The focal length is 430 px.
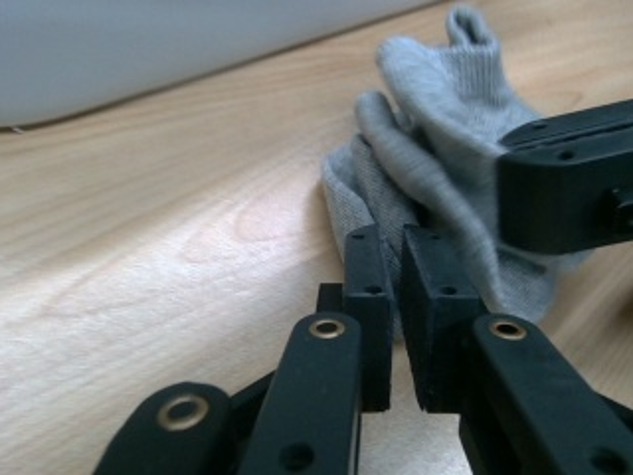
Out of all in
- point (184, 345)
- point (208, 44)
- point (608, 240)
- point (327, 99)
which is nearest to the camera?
point (608, 240)

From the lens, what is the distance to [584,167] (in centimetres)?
7.1

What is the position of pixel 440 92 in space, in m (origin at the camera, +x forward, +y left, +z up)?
(0.092, -0.027, 0.032)

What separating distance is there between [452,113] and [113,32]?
87 mm

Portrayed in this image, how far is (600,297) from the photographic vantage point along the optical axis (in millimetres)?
139

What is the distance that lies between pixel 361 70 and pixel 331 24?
0.069 feet

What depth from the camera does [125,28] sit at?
113mm

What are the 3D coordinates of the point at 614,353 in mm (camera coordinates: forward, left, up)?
(128, -94, -37)

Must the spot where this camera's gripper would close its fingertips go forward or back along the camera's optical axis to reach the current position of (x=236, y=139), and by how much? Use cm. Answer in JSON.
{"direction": "forward", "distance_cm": 2.4}

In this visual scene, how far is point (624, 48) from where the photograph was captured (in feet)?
0.875

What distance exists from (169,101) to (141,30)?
0.079 ft

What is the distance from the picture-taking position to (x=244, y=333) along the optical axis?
0.103 m

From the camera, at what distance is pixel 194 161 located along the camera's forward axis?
5.01 inches

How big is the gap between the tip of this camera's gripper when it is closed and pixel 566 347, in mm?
64

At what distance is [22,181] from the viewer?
110 mm

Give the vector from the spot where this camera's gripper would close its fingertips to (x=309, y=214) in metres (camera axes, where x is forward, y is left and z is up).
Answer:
(0.016, 0.021, 0.013)

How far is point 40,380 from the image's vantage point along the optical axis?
3.46 inches

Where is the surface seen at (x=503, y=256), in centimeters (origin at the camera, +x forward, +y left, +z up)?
(10.0, -4.5, -0.5)

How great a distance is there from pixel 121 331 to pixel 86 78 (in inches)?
2.66

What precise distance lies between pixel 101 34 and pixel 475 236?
4.04 inches

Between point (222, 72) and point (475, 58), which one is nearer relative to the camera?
point (475, 58)

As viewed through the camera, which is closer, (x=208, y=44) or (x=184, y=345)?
(x=184, y=345)

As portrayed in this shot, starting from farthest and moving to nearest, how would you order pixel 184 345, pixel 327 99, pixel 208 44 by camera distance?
1. pixel 327 99
2. pixel 208 44
3. pixel 184 345

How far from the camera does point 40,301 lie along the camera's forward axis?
9.6 centimetres

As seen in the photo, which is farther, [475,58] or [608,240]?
[475,58]

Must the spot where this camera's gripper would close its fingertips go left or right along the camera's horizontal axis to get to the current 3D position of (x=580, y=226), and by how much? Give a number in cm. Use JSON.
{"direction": "right", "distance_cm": 3.0}
